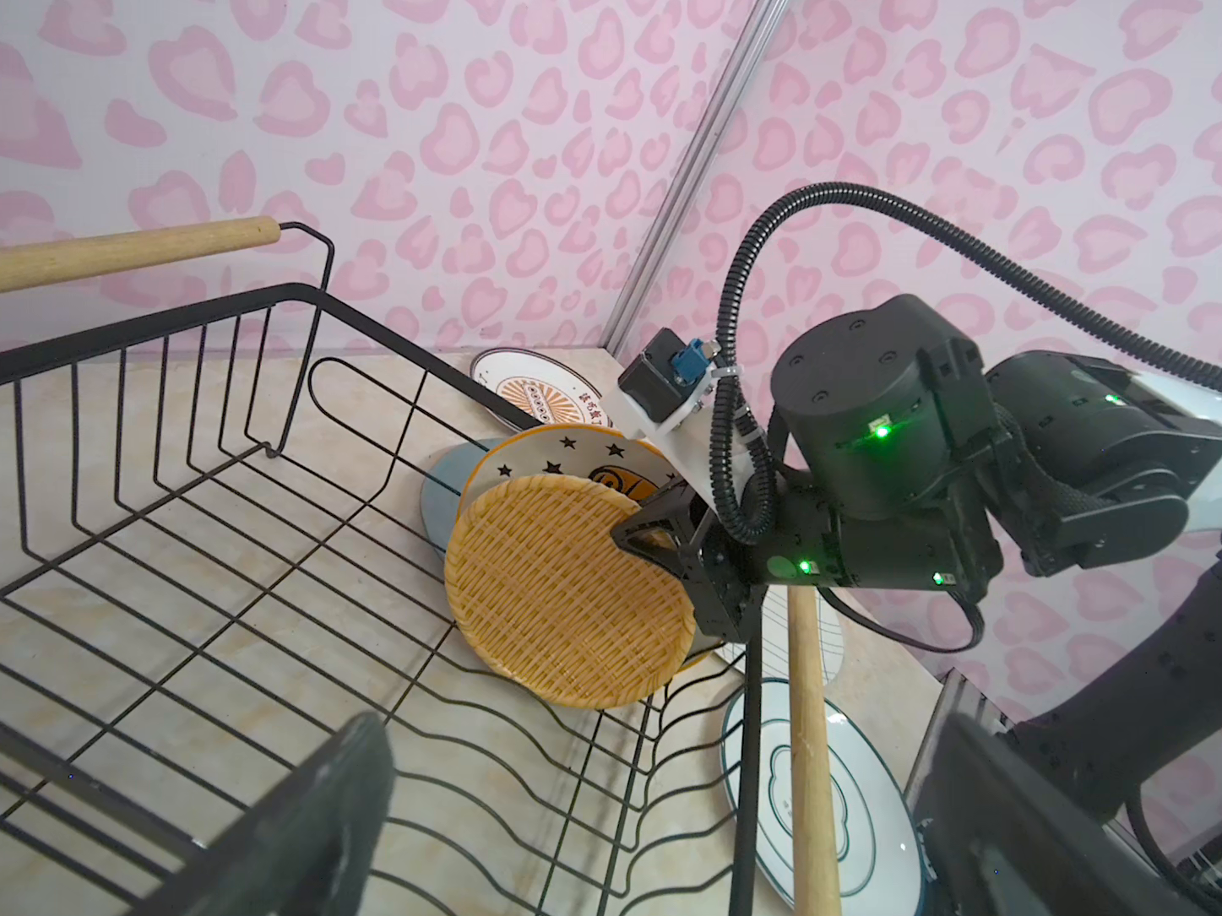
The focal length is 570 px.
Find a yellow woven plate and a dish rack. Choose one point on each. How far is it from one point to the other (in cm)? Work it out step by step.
Yellow woven plate: at (572, 617), depth ≈ 41.1 cm
Dish rack: at (156, 588), depth ≈ 37.9 cm
Difference in the image plane ≈ 27.5 cm
Depth difference = 41.1 − 37.9 = 3.2 cm
Distance = √(difference in the image plane² + depth difference²) = √(27.5² + 3.2²) = 27.7 cm
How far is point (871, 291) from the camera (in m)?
0.80
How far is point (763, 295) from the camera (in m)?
0.90
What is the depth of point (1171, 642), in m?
0.38
